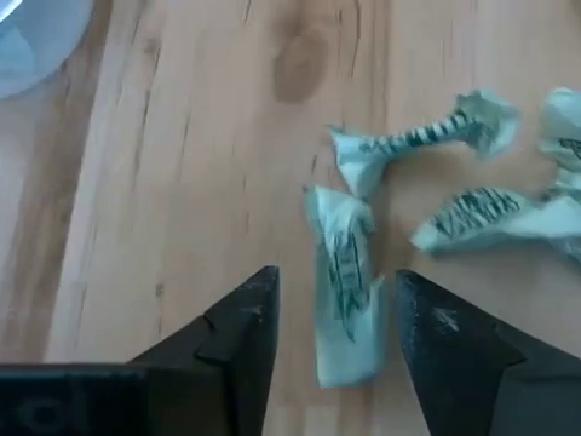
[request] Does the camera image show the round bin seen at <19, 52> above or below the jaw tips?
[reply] The round bin seen at <19, 52> appears above the jaw tips in the camera image.
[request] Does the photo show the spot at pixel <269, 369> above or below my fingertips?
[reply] The spot at pixel <269, 369> appears below the fingertips in the photo.
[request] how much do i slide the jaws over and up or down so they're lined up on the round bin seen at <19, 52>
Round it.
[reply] I'd say 0.10 meters to the left and 0.06 meters up.
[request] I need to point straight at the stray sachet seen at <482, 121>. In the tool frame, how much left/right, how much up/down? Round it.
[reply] The alignment correction needed for the stray sachet seen at <482, 121> in the gripper's frame is 0.04 meters to the right and 0.04 meters up.
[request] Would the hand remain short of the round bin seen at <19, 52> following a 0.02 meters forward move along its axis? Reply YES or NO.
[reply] YES
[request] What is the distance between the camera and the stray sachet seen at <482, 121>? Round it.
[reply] The camera is 0.11 meters from the stray sachet seen at <482, 121>.
